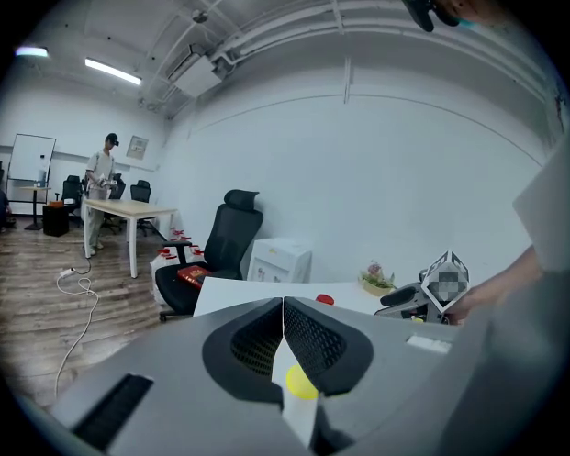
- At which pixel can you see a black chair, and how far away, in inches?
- column 231, row 230, 41.9 inches
